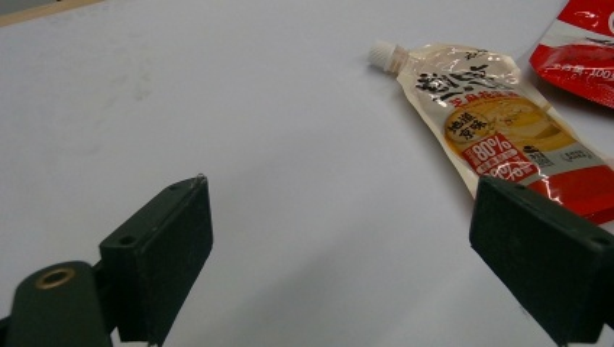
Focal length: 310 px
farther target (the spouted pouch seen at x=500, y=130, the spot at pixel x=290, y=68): the spot at pixel x=290, y=68
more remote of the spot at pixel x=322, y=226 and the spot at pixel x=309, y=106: the spot at pixel x=309, y=106
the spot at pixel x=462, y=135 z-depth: 178 millimeters
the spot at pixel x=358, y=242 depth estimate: 155 millimeters
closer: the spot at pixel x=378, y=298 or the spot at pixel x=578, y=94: the spot at pixel x=378, y=298
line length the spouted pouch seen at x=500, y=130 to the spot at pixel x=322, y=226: 111 millimeters
